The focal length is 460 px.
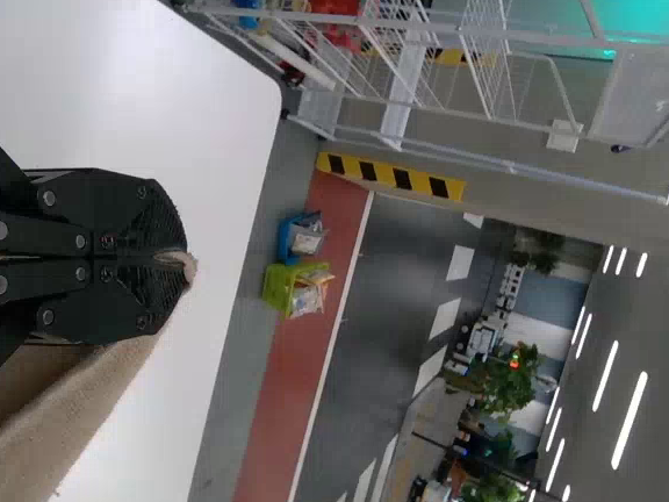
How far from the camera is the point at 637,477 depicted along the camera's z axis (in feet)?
15.388

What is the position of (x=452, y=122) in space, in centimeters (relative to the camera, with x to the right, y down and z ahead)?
(56.6, -61.7, 218.6)

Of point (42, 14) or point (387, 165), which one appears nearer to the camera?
point (42, 14)

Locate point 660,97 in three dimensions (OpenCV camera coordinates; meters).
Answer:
(0.812, -0.384, 1.120)

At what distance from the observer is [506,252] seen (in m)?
13.200

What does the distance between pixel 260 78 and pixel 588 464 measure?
8.228 metres

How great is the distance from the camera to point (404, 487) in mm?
7929

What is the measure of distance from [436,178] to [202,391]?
1.702 metres

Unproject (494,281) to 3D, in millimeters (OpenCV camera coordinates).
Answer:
(4437, 857, 12605)

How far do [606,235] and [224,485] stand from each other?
7.787 ft

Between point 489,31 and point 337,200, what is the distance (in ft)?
6.035

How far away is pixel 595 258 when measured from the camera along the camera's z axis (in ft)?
43.637

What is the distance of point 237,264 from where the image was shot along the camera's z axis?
735mm

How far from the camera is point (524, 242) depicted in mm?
14194

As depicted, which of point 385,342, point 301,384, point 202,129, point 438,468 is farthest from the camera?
point 438,468

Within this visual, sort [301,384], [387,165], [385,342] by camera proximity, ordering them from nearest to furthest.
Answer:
1. [387,165]
2. [301,384]
3. [385,342]

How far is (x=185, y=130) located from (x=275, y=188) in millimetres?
1648

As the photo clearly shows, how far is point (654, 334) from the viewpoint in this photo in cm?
565.1

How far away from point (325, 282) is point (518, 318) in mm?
13230

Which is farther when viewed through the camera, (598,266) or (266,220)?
(598,266)

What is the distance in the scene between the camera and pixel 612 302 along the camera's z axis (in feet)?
29.743

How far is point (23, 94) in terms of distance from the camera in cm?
40.0
